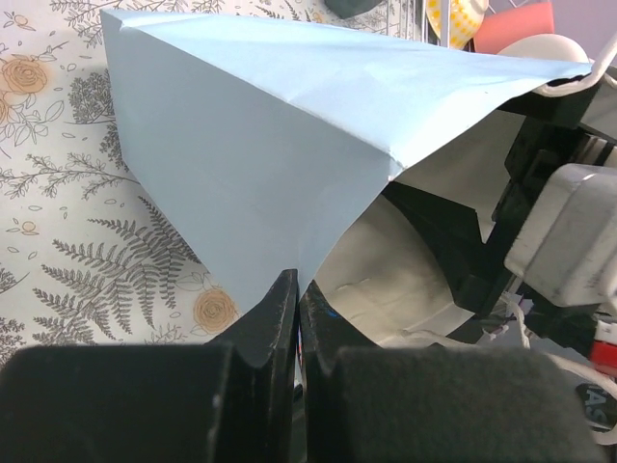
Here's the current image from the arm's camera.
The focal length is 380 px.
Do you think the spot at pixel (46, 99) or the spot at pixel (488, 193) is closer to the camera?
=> The spot at pixel (488, 193)
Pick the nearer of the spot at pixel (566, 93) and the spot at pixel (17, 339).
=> The spot at pixel (566, 93)
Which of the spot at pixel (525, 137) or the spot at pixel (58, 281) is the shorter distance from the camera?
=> The spot at pixel (525, 137)
